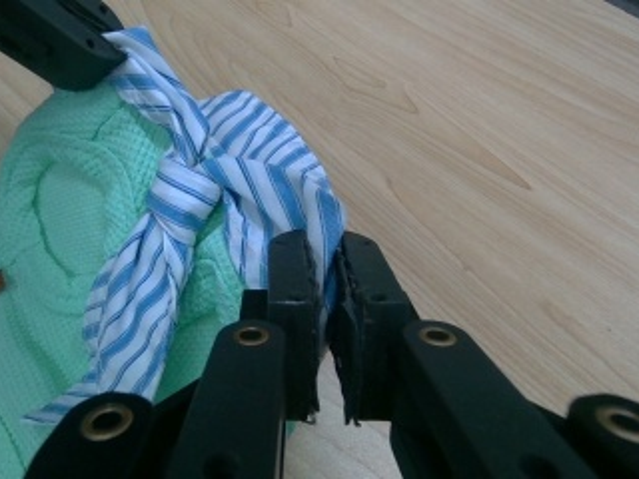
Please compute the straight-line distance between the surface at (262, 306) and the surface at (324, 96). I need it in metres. 0.190 metres.
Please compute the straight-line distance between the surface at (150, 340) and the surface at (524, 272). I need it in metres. 0.173 metres.
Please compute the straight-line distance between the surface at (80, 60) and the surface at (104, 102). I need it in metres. 0.015 metres.
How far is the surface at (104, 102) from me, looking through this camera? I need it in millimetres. 135 millimetres.
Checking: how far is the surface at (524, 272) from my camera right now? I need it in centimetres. 20.8 centimetres.
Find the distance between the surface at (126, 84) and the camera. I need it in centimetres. 13.2 centimetres.
